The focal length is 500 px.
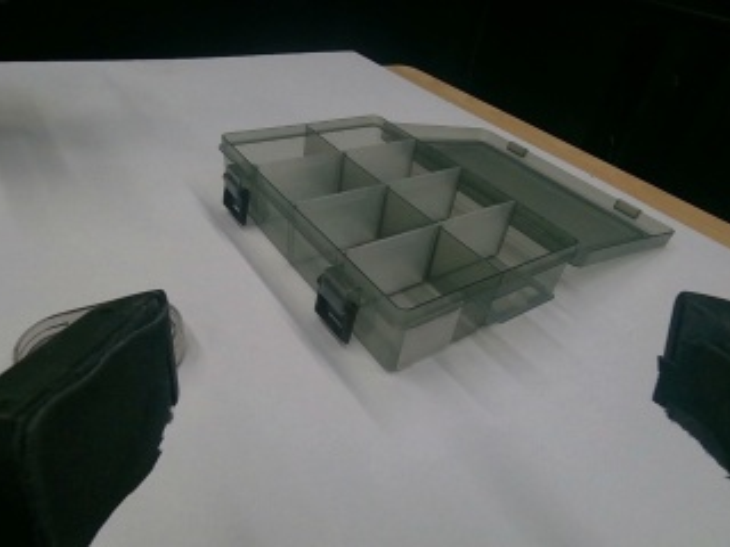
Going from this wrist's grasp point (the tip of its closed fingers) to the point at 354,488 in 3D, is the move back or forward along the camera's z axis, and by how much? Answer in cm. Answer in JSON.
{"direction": "forward", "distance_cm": 7.8}

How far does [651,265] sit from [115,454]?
14.49 inches

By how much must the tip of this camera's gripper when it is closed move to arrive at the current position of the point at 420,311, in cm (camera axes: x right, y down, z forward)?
(1.3, 1.0, 9.9)

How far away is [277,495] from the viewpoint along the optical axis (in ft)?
0.604

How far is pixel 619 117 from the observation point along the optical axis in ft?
4.563

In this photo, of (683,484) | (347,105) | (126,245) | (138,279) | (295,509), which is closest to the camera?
(295,509)

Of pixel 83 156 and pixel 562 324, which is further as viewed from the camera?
pixel 83 156

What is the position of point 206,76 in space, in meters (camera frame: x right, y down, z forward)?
(-0.168, -0.210, 0.529)

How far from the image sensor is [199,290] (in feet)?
0.874

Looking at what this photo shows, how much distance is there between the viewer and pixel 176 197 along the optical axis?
33.7 cm

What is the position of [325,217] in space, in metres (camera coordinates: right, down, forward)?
(-0.023, -0.032, 0.285)

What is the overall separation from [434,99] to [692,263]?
334mm

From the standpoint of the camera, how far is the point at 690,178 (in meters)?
1.413

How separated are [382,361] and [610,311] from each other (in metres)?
0.157

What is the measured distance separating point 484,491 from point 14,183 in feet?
1.108

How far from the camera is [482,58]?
1.443 metres

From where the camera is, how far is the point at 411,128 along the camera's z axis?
419mm

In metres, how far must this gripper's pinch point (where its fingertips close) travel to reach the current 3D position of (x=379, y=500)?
0.110

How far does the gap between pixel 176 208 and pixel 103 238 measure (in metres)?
0.051

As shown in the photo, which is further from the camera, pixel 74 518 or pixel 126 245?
pixel 126 245

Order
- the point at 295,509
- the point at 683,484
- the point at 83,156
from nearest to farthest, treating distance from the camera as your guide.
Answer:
the point at 295,509, the point at 683,484, the point at 83,156

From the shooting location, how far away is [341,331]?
0.789 feet

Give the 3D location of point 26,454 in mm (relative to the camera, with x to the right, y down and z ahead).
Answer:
(-37, 20, 54)

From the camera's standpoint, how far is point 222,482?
18.5 centimetres

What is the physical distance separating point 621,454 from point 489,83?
1439 mm

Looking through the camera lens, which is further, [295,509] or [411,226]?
[411,226]

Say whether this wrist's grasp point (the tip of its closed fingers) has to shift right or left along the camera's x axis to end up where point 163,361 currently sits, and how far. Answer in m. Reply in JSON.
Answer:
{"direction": "left", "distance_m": 0.044}
